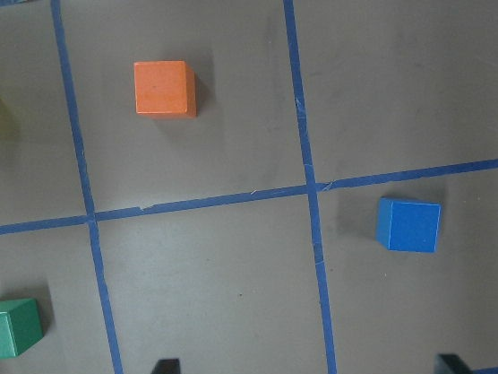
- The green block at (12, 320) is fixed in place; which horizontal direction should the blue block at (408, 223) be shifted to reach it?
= left
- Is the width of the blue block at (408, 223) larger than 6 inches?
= nope
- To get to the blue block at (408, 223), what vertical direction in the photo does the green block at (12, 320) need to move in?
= up
